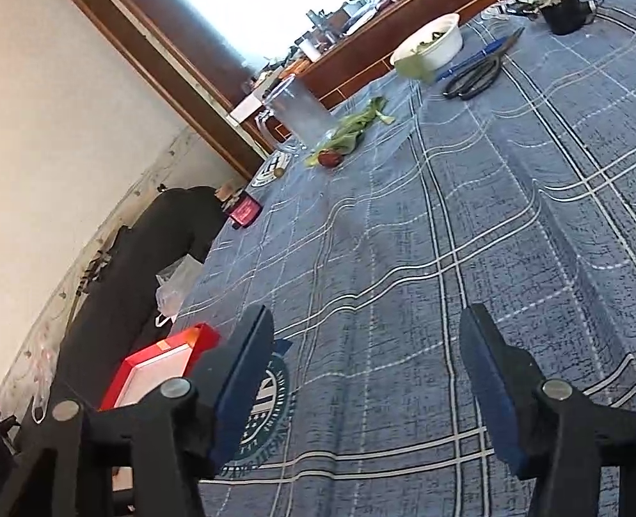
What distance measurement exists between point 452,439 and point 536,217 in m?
0.165

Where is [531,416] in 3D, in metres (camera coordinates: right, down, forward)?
(0.043, 0.034, 0.068)

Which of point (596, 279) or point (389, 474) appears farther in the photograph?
point (389, 474)

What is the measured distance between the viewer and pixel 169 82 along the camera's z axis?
1.606 metres

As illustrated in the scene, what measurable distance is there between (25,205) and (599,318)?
1814mm

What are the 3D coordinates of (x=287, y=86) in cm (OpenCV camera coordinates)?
(-5.8, -29.8, 64.0)

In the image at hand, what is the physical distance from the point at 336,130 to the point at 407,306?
0.474m

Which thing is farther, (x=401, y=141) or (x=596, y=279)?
(x=401, y=141)

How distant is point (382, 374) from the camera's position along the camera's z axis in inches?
10.77

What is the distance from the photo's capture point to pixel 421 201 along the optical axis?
1.257 ft

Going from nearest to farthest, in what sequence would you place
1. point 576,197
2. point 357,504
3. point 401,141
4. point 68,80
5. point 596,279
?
1. point 596,279
2. point 357,504
3. point 576,197
4. point 401,141
5. point 68,80

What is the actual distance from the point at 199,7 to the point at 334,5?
2.189 ft

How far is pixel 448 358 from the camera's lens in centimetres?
23.7

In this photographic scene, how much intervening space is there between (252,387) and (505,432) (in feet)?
0.198

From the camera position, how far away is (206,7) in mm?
1404

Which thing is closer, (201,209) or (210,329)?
(210,329)

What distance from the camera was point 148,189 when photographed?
172.6cm

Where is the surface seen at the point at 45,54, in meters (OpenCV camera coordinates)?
(-1.380, -0.924, 1.387)

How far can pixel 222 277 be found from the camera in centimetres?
66.2

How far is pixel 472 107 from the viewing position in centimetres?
42.1

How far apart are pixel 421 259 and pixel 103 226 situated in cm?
160.9

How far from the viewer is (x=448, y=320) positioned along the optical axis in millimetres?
260

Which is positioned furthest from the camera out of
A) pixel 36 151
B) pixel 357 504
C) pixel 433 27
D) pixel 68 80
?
pixel 68 80
